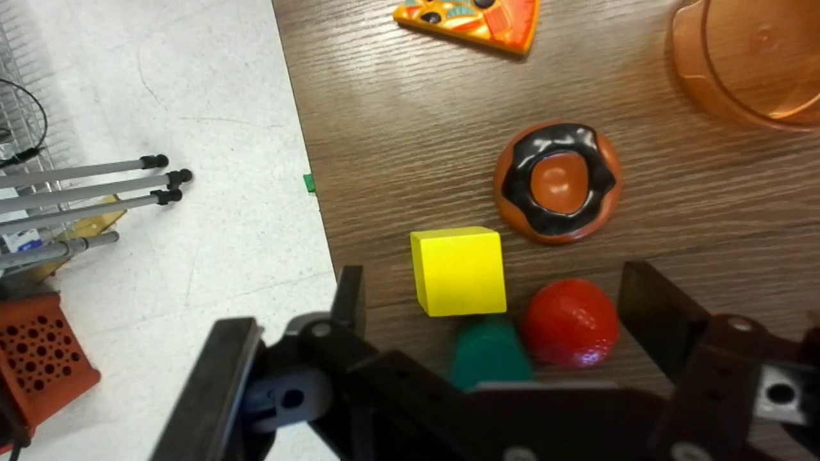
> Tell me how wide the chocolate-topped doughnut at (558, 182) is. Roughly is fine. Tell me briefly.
I'd say 2 inches.
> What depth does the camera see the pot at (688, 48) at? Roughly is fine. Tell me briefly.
Roughly 7 inches from the viewpoint.
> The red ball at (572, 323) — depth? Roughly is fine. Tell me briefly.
Around 9 inches.
